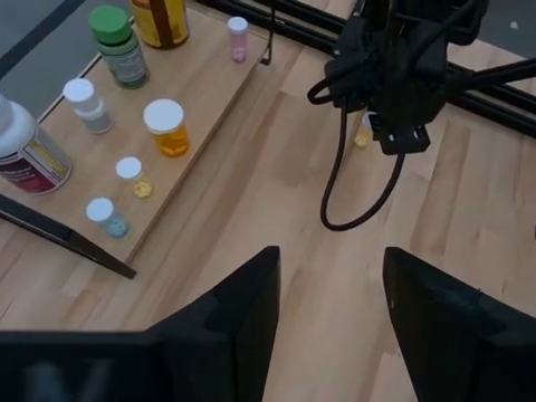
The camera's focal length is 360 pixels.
1. If objects are stored in an array ordered by image column, with index 0 at the left, which gets the last index: the white bottle at (1, 135) or the orange white-capped bottle at (164, 111)?
the orange white-capped bottle
2. If the arms must not cross, with one working from the image's left and the other from its right, which object goes to the left arm, the orange white-capped bottle at (164, 111) or the white bottle at (1, 135)?
the white bottle
